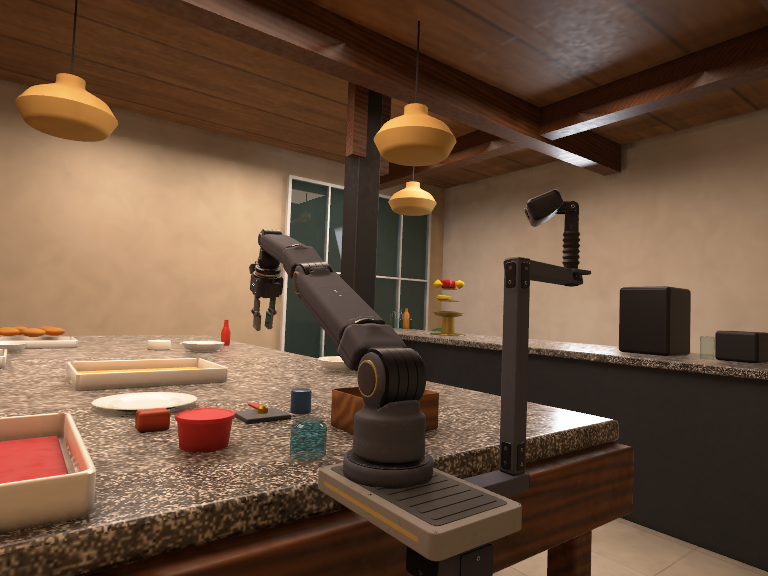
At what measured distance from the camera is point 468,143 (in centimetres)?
541.1

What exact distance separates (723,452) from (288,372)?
2.328 meters

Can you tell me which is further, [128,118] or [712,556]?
[128,118]

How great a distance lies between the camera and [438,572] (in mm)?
562

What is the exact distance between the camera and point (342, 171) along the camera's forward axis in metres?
6.721

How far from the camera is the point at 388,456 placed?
66.5 cm

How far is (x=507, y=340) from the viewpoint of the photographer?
2.666 feet

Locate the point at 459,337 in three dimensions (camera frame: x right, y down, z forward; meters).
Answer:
(0.700, 0.459, 4.529)

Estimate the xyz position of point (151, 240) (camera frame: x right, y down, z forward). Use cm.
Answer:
(-250.1, -51.1, 525.2)

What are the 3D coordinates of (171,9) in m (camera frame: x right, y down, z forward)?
(-1.216, -1.594, 2.794)

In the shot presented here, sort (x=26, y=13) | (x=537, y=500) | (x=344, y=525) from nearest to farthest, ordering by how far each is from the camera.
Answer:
(x=344, y=525), (x=537, y=500), (x=26, y=13)

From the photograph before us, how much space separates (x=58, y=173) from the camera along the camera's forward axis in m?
4.757

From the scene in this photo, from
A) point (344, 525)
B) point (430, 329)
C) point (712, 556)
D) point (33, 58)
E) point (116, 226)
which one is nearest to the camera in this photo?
point (344, 525)

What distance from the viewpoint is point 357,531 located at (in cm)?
79.1

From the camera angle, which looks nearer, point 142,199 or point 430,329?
point 142,199

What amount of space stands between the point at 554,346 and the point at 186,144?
4.440 metres

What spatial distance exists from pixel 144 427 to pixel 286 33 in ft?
9.129

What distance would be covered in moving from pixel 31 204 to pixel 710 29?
5.796 m

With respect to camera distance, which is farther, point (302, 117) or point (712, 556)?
point (302, 117)

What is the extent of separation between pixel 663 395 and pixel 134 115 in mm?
5446

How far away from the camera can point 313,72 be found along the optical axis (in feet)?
13.605

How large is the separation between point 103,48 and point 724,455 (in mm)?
5077

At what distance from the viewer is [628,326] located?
3.312 meters
